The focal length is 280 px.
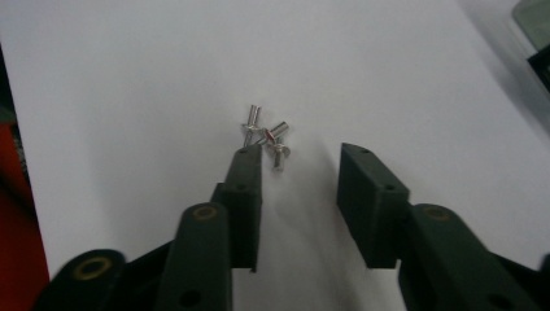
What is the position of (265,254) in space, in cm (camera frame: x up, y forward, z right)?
(-4.1, 11.6, -0.4)

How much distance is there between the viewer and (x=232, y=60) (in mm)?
134

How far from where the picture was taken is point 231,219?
0.072 metres

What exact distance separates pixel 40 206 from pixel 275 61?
0.129 metres

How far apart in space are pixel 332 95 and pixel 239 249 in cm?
8.2

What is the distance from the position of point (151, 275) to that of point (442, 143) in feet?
0.384

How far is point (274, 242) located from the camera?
0.116 meters

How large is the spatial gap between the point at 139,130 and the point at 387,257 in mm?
116

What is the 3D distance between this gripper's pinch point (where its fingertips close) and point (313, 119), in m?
0.027

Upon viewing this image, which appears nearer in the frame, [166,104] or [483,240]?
[483,240]

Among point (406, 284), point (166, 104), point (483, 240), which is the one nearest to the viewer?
point (406, 284)

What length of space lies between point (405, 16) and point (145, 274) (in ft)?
0.476

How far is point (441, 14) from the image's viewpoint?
0.423 ft

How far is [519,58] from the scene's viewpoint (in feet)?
0.398

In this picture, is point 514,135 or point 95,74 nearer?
point 514,135

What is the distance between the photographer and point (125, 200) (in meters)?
0.126

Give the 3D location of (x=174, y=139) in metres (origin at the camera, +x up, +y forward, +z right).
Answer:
(0.007, 0.130, -0.046)

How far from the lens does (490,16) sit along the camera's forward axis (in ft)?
0.415

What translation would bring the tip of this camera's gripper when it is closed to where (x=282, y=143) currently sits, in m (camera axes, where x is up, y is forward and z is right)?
(0.012, 0.012, -0.005)

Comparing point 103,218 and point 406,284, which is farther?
point 103,218

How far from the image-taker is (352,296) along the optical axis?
110mm

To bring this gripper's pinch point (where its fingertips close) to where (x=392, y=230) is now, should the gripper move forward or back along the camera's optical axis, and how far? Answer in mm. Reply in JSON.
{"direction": "back", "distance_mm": 41}

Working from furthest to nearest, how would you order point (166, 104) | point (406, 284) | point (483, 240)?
1. point (166, 104)
2. point (483, 240)
3. point (406, 284)

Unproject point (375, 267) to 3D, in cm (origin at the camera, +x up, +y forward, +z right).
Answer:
(-3.0, 7.6, 2.7)

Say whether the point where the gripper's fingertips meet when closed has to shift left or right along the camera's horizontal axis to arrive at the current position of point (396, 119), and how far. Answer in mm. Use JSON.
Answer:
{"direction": "right", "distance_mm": 44}

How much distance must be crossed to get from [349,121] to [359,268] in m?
0.061

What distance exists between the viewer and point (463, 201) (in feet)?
0.369
